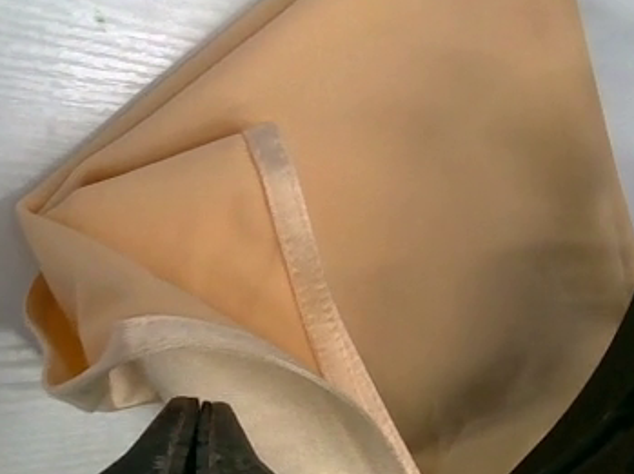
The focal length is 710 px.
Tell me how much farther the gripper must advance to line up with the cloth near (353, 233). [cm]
~8.1 centimeters

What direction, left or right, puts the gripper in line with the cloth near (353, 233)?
Right

